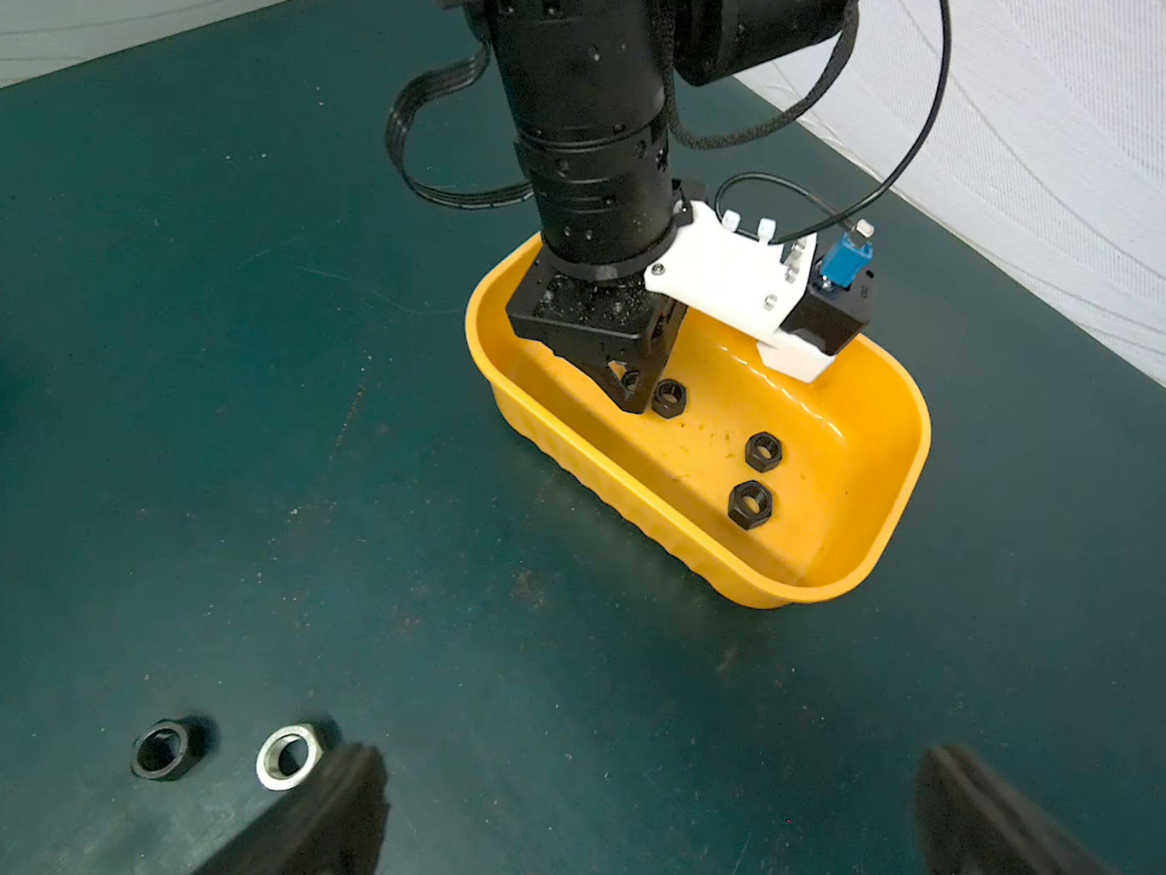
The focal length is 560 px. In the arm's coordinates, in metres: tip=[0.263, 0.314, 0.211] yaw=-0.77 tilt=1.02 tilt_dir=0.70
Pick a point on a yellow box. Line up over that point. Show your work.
Yellow box: pixel (852, 428)
Spot straight below the gripper: (573, 808)
Offset right in the image ≈ 0.166 m
Offset up in the image ≈ 0.205 m
Image right, in the arm's axes = (cos(yaw), sin(yaw)) = (cos(-0.77), sin(-0.77)) = (0.718, -0.696)
Image up, in the arm's axes = (-sin(yaw), cos(yaw)) = (0.696, 0.718)
Move = offset right · image right + offset up · image up = 0.166 · (0.718, -0.696) + 0.205 · (0.696, 0.718) = (0.262, 0.032) m
Goal = tip + move = (0.263, 0.314) + (0.262, 0.032) = (0.525, 0.346) m
Length of the move = √(0.262² + 0.032²) = 0.264 m
Already lined up (within 0.02 m)? 0.264 ≥ 0.02, so no
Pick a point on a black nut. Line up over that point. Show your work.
Black nut: pixel (748, 497)
Spot straight below the gripper: (573, 808)
Offset right in the image ≈ 0.097 m
Offset up in the image ≈ 0.159 m
Image right, in the arm's axes = (cos(yaw), sin(yaw)) = (cos(-0.77), sin(-0.77)) = (0.718, -0.696)
Image up, in the arm's axes = (-sin(yaw), cos(yaw)) = (0.696, 0.718)
Move = offset right · image right + offset up · image up = 0.097 · (0.718, -0.696) + 0.159 · (0.696, 0.718) = (0.180, 0.047) m
Goal = tip + move = (0.263, 0.314) + (0.180, 0.047) = (0.443, 0.361) m
Length of the move = √(0.180² + 0.047²) = 0.186 m
Already lined up (within 0.02 m)? 0.186 ≥ 0.02, so no
